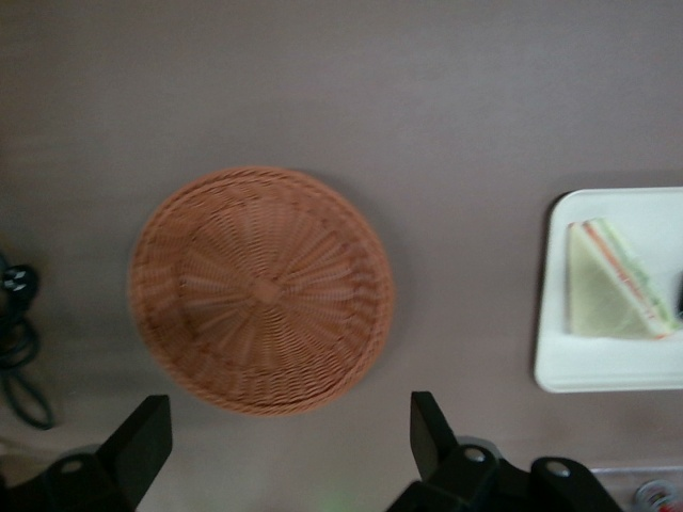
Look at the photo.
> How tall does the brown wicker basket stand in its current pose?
5.7 centimetres
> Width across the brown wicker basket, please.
29.1 centimetres
